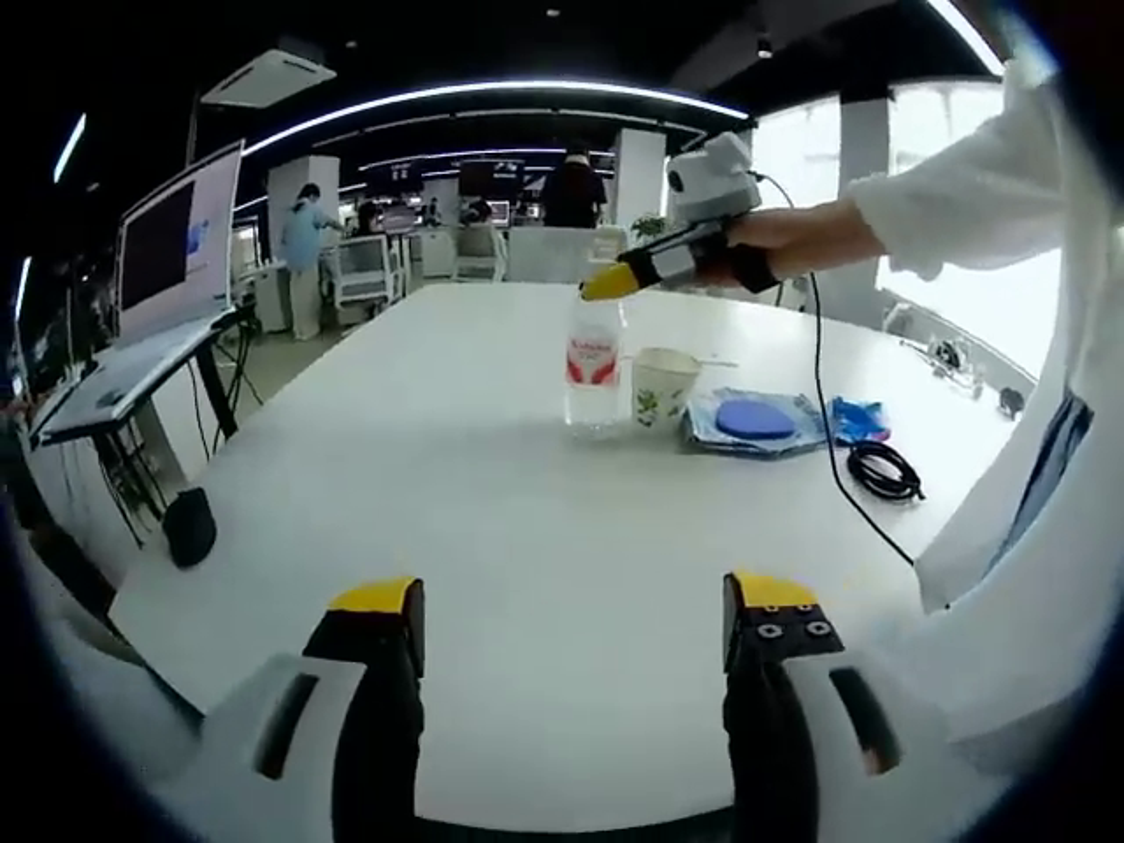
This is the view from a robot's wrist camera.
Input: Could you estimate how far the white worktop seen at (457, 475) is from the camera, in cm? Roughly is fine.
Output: 32 centimetres from the camera.
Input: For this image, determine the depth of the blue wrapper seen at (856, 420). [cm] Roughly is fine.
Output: Close to 42 centimetres.
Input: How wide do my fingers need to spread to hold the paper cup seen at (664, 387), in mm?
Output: Looks like 62 millimetres.
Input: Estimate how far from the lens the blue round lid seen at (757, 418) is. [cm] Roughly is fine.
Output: Roughly 41 centimetres.
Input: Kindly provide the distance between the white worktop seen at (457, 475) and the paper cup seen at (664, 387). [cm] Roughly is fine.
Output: roughly 21 centimetres
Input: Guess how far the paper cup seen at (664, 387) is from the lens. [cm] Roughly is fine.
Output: The camera is 35 centimetres from the paper cup seen at (664, 387).
